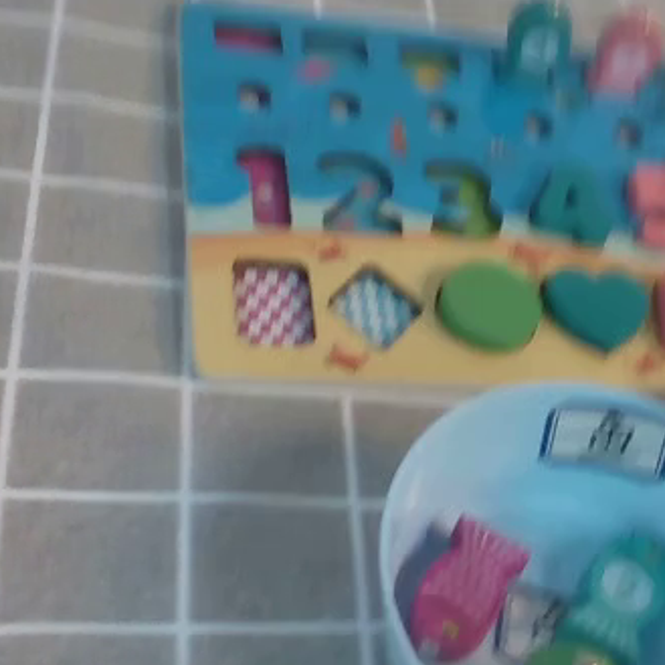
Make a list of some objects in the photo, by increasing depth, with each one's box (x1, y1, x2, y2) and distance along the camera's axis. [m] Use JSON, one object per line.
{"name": "pink toy figure", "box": [408, 515, 530, 663], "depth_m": 0.325}
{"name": "green oval puzzle piece", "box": [437, 261, 542, 352], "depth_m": 0.396}
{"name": "teal heart puzzle piece", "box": [544, 269, 649, 354], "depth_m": 0.409}
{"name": "pink toy figure", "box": [588, 8, 663, 97], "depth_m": 0.492}

